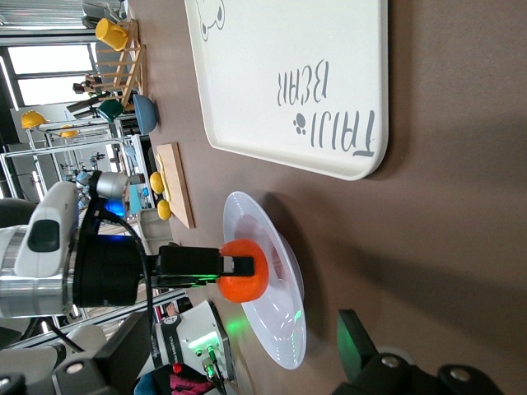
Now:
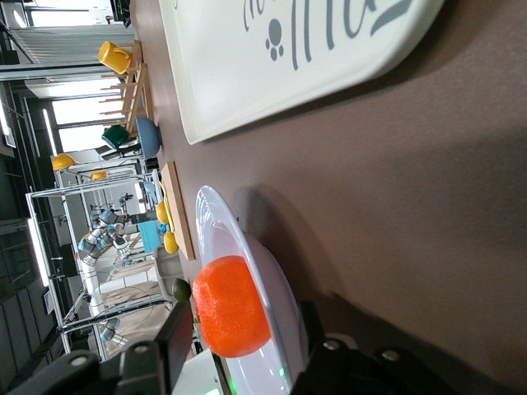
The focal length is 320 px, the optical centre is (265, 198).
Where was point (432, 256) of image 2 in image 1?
[371, 250]
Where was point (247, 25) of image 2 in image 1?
[280, 103]
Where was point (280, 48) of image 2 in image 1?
[303, 130]
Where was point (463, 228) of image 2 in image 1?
[382, 241]
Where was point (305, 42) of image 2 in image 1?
[319, 137]
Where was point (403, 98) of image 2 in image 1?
[364, 185]
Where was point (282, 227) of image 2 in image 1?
[293, 222]
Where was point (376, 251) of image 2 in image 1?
[348, 244]
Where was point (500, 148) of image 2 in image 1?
[394, 217]
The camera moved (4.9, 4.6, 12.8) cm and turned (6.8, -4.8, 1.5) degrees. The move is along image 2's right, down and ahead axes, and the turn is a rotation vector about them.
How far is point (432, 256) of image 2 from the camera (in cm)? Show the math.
In image 1: (371, 250)
Lens distortion: small
With the camera's turn undone = (371, 250) rotated by (-6.8, 4.8, -1.5) degrees = (407, 289)
Shift in y = 289 - 256 = 33 px
Pixels from centre = 289 - 198 = 91 px
Depth = (focal length · move down - pixels from centre · move ahead) / shift = (320 · 4.6 - 91 · 12.8) / 33 = (1472 - 1164.8) / 33 = 307.2 / 33 = 9.3 cm
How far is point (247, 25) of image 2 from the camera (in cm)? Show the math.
In image 1: (280, 103)
Lens distortion: small
With the camera's turn undone = (280, 103) rotated by (-6.8, 4.8, -1.5) degrees = (304, 142)
Shift in y = 142 - 25 = 117 px
Pixels from centre = 142 - 198 = -56 px
Depth = (focal length · move down - pixels from centre · move ahead) / shift = (320 · 4.6 - (-56) · 12.8) / 117 = (1472 - (-716.8)) / 117 = 2188.8 / 117 = 18.7 cm
